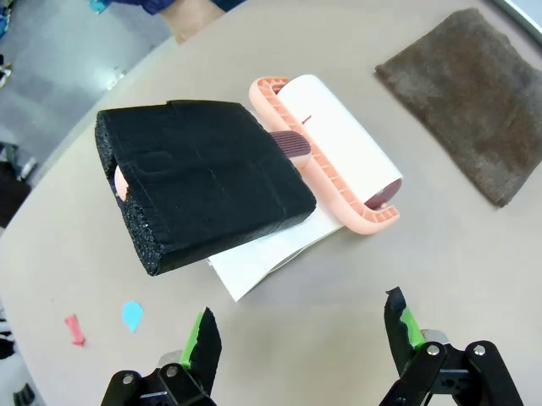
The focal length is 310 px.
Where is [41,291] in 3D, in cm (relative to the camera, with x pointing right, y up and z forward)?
(-27.3, -9.9, 28.2)

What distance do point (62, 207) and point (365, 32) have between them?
1.235 ft

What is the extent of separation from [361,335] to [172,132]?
19.8 centimetres

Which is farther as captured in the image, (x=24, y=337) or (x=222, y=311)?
(x=24, y=337)

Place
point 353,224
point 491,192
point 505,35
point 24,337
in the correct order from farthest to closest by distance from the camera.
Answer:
1. point 24,337
2. point 505,35
3. point 491,192
4. point 353,224

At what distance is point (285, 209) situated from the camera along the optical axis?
5.30 inches

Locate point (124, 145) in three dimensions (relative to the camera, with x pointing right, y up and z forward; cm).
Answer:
(-5.8, 2.5, 11.0)

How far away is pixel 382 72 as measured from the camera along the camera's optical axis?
24.9 centimetres

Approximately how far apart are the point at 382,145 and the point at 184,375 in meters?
0.23

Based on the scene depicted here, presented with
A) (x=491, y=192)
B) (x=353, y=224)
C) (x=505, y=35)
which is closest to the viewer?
(x=353, y=224)

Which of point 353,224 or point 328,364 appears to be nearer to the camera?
point 353,224

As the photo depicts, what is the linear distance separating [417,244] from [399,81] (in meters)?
0.14

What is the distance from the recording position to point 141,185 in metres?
0.10

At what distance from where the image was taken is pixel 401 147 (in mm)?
239

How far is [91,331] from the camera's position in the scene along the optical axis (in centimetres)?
26.1

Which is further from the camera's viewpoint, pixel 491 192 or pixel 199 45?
pixel 199 45

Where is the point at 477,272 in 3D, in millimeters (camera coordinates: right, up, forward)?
(169, -54, 210)

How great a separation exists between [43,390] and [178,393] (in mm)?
370

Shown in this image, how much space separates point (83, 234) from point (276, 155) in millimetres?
244

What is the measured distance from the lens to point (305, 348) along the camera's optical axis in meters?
0.23

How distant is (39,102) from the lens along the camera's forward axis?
99.0 cm

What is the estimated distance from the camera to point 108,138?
109mm

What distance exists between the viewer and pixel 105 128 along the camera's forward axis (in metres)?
0.11
